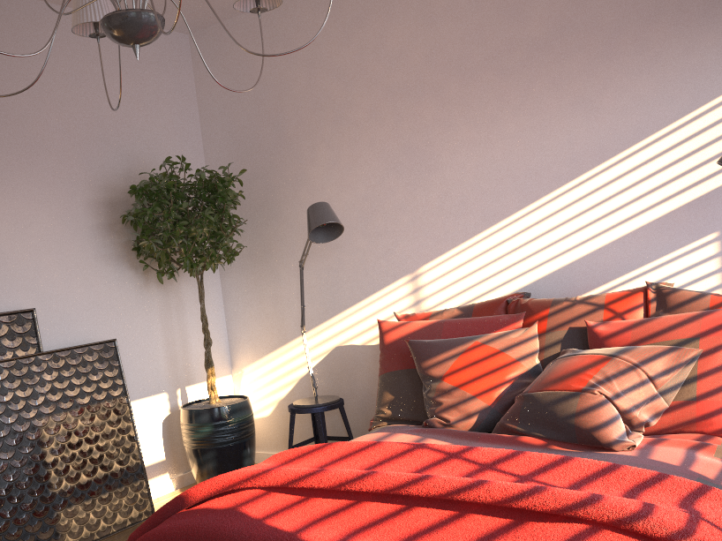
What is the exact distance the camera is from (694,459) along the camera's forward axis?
2.62 m

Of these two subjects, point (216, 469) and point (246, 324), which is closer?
point (216, 469)

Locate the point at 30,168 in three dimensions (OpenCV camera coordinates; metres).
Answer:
(-1.77, -0.55, 4.17)

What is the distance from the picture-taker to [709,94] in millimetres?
3586

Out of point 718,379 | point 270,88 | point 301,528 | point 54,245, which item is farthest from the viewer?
point 270,88

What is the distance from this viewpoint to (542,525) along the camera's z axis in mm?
2025

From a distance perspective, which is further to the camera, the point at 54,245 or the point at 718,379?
the point at 54,245

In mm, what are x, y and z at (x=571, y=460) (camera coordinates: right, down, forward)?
(634, 572, 2350)

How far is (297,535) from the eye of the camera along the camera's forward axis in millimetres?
2232

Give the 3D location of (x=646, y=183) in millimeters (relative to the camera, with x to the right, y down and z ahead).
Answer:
(1336, -406, 3753)

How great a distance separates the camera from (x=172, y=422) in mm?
4813

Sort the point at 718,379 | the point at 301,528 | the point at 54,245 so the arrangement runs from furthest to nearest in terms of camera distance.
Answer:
the point at 54,245 → the point at 718,379 → the point at 301,528

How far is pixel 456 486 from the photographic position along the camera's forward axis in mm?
2148

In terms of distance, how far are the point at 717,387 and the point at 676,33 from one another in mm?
1662

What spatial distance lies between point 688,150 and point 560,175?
59 cm

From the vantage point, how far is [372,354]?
4664 millimetres

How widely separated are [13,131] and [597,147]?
9.79ft

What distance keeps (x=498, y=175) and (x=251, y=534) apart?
2.49 meters

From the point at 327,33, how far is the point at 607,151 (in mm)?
1799

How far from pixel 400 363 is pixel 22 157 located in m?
2.28

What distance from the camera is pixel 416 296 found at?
14.7ft

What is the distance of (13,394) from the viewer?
375 centimetres
